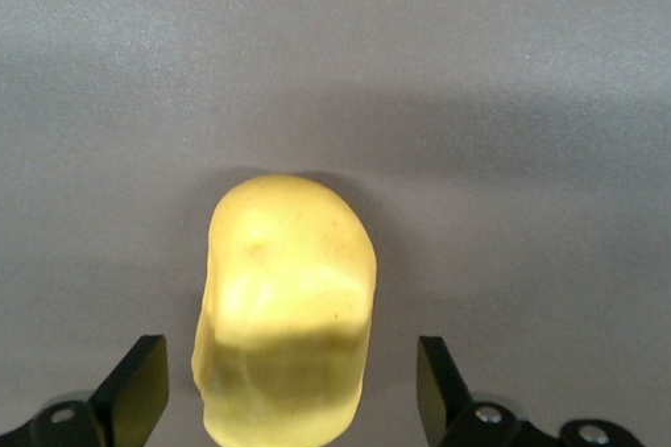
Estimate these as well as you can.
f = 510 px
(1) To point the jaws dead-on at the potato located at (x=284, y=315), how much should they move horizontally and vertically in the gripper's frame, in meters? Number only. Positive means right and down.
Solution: -0.001, -0.026
